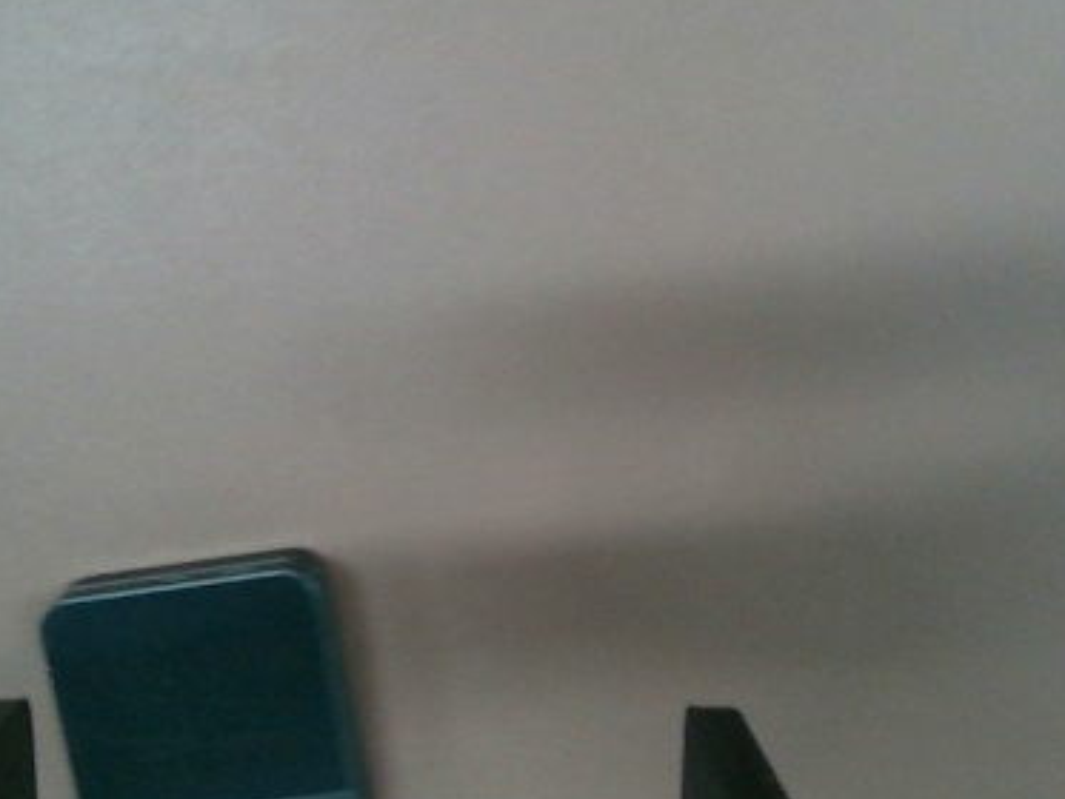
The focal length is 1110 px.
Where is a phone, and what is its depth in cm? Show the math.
Location: (204, 726)
Endpoints: (65, 747), (356, 704)
Size in pixels = sqrt((356 - 65)^2 + (747 - 704)^2) = 294 px
Actual size ≈ 7.3 cm
Distance = focal length * actual size / size in pixels = 1110 * 7.3 / 294 = 27.6 cm
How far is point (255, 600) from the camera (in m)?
0.27
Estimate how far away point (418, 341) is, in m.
0.28
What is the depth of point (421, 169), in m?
0.27
